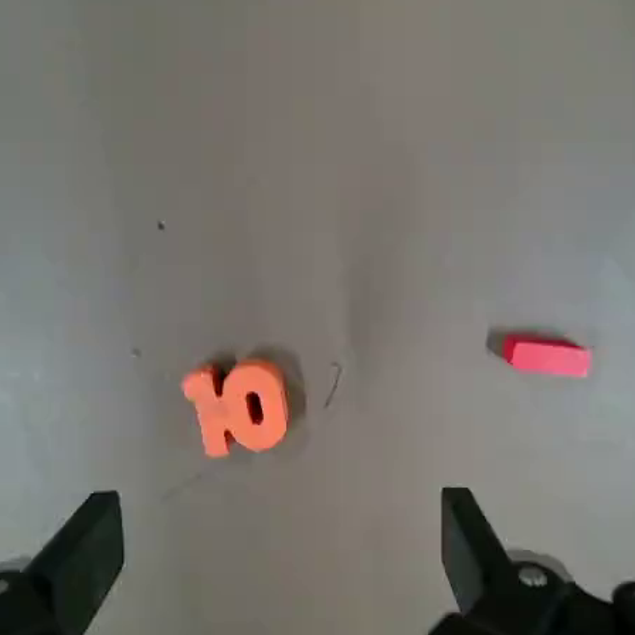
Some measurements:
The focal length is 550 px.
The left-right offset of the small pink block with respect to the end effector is 0.105 meters to the right.
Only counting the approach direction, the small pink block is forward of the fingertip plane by 0.069 meters.
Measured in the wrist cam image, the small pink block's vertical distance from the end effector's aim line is 0.025 meters up.
